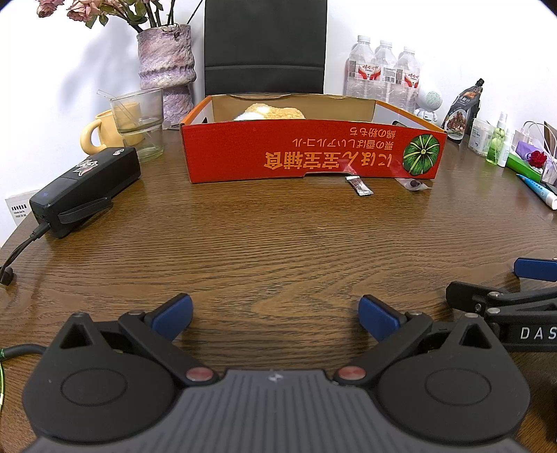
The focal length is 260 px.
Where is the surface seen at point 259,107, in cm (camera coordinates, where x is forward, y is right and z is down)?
(37.4, -2.7, -19.9)

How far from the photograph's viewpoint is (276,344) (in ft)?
0.46

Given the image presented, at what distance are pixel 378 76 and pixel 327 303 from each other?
62.4 cm

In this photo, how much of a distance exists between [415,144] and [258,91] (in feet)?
1.18

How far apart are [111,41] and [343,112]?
64.5 centimetres

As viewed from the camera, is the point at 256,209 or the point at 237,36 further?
the point at 237,36

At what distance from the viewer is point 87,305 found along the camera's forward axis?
5.88 inches

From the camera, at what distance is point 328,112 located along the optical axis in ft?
1.51

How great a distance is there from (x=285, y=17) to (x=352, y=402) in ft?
1.95

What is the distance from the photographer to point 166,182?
29.4cm

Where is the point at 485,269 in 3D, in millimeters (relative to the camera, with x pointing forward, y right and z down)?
(180, 190, 32)

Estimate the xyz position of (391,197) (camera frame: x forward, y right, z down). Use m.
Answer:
(0.273, 0.129, -0.042)

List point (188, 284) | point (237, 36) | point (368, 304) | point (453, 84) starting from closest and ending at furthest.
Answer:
point (368, 304) < point (188, 284) < point (237, 36) < point (453, 84)

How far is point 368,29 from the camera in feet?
1.61

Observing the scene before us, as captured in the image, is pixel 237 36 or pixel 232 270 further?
pixel 237 36

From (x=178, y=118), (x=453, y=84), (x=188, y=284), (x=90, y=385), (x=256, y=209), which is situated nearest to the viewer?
(x=90, y=385)

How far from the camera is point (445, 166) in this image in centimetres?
37.0

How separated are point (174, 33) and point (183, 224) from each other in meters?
0.46

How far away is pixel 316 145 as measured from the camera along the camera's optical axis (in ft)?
0.89

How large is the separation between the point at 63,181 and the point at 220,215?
0.640 ft

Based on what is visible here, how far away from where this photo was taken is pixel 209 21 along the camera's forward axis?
0.39 metres

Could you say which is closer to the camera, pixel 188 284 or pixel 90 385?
pixel 90 385

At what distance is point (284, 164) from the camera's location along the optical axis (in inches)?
11.22
